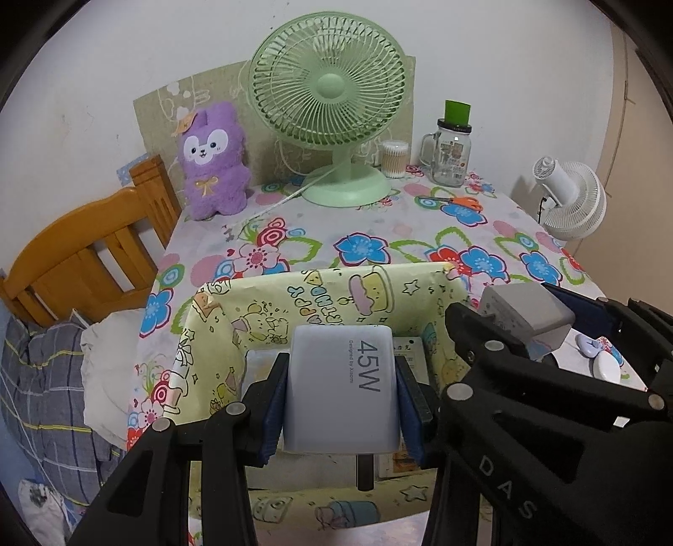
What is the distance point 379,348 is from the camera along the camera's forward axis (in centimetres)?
10.4

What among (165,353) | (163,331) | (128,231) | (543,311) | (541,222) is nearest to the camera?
(543,311)

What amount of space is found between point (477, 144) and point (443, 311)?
638 millimetres

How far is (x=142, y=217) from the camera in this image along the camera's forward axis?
43.1cm

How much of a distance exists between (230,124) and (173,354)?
0.39 metres

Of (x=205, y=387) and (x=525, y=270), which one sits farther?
(x=525, y=270)

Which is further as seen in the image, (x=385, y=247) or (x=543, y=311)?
(x=385, y=247)

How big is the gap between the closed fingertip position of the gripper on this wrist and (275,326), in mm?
93

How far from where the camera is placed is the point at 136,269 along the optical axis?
516 mm

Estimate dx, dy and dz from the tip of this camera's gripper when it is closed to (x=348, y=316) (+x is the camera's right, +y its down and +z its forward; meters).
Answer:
(0.008, -0.016, 0.075)

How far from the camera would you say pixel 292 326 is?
0.21 meters

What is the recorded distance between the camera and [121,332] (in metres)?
0.34

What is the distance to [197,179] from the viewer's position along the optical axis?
37.3cm

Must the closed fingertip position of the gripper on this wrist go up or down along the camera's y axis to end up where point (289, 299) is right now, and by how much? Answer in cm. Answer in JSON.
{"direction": "up", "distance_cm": 3.1}

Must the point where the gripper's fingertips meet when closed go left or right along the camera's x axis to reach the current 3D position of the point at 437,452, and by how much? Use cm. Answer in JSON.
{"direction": "right", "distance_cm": 2.7}

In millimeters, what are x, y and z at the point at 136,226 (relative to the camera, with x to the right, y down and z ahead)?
(-483, -161, 462)

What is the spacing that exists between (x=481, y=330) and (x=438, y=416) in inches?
1.65

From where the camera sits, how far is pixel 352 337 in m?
0.11

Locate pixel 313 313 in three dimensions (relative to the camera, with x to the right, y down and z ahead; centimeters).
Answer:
(-2.0, 1.6, 19.9)

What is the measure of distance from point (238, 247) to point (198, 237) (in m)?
0.10

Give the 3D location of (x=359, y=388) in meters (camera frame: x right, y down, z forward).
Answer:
(0.008, 0.036, 0.094)

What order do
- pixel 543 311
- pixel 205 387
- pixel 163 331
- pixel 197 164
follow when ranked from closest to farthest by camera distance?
pixel 543 311
pixel 205 387
pixel 163 331
pixel 197 164

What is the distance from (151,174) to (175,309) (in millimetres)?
314

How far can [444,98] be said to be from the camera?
1.458 feet

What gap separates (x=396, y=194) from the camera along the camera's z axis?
452 millimetres

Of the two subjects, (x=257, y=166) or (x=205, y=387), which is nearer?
(x=205, y=387)

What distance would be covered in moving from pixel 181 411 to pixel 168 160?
1.708 ft
